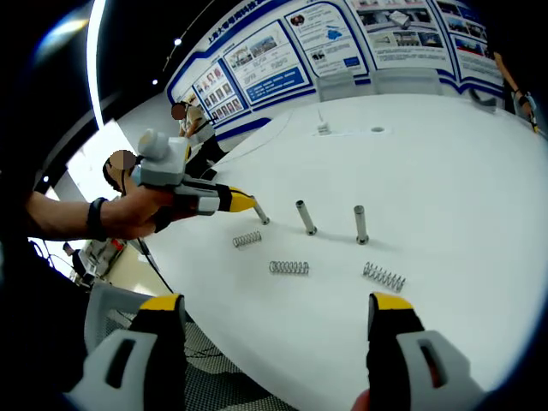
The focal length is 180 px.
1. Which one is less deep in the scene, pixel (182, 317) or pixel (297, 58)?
pixel (182, 317)
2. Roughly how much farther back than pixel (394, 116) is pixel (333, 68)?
3.5 feet
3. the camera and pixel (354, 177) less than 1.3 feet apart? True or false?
true
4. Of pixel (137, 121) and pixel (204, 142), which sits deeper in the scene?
pixel (137, 121)
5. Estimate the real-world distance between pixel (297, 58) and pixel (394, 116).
6.4 feet
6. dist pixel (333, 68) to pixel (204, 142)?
6.2 feet
